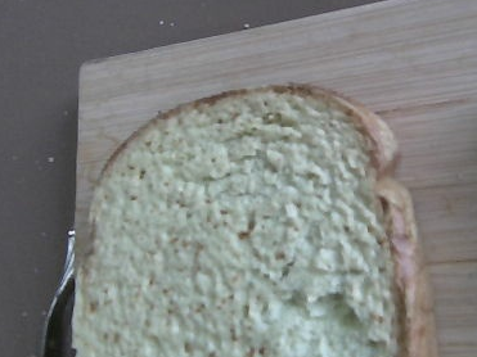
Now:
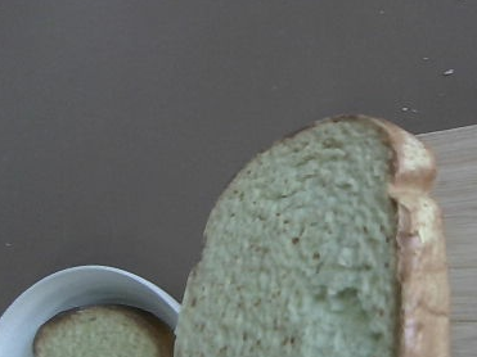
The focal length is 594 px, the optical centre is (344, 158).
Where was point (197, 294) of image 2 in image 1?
moved
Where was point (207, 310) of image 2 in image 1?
moved
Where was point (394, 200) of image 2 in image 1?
moved
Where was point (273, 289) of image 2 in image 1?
moved
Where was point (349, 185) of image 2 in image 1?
moved
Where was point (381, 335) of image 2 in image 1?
moved
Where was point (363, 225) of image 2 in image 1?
moved
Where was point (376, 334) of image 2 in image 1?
moved
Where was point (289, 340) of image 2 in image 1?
moved
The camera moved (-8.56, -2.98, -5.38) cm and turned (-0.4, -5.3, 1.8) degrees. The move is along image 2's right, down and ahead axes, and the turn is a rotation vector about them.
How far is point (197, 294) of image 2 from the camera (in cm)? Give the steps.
Match in image 1: it moved, so can't triangulate
Depth ≈ 18.0 cm
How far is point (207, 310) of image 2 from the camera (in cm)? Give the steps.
Match in image 1: it moved, so can't triangulate
Depth ≈ 17.7 cm
